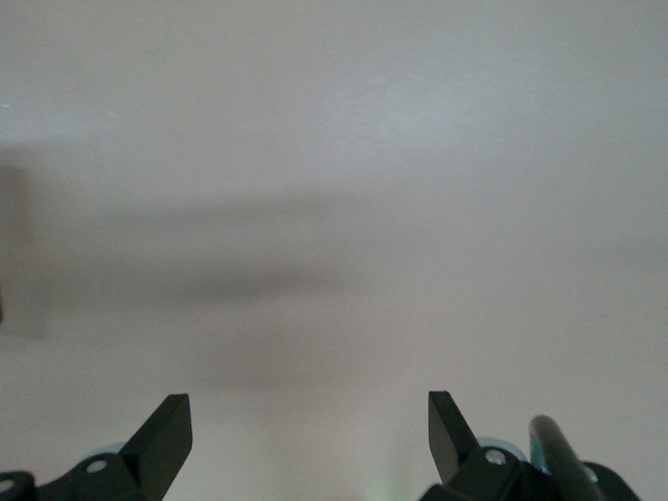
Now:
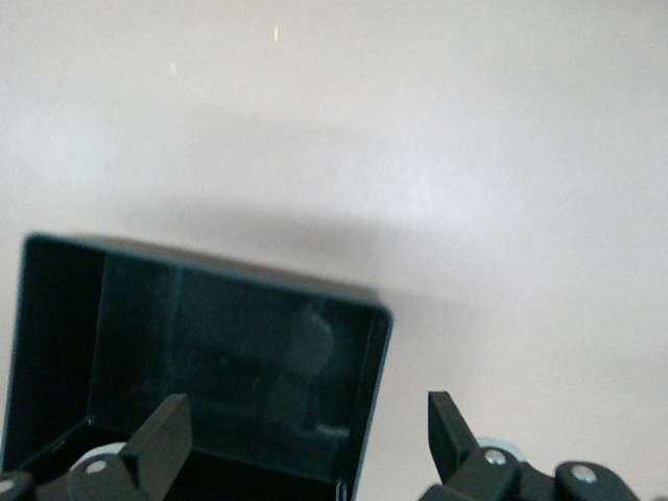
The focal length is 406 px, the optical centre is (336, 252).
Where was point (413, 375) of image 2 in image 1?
[516, 213]
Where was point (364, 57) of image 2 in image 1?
out of view
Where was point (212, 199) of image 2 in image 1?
[324, 106]
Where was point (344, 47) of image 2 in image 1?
out of view
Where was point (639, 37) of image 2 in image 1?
out of view
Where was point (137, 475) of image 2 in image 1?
on the gripper
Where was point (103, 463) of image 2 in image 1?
on the gripper
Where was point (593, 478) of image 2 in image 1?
on the gripper
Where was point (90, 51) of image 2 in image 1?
out of view
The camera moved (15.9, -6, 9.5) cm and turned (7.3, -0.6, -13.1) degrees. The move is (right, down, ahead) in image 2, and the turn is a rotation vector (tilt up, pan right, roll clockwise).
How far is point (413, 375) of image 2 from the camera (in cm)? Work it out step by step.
Match in image 1: (516, 213)
Lens distortion: small
Without the rotation = (516, 213) rotated by (-7.3, 0.6, 13.1) degrees = (520, 307)
Shift in x = 520 - 413 = 107 px
Pixels from centre = 520 - 336 = 184 px
Depth = (focal length · move right - pixels from centre · move ahead) / shift = (406 · 15.9 - 184 · 9.5) / 107 = (6455.4 - 1748) / 107 = 4707.4 / 107 = 44.0 cm
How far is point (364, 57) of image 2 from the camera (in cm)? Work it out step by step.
Match in image 1: out of view, so can't triangulate
Depth by eye ≈ 40.7 cm
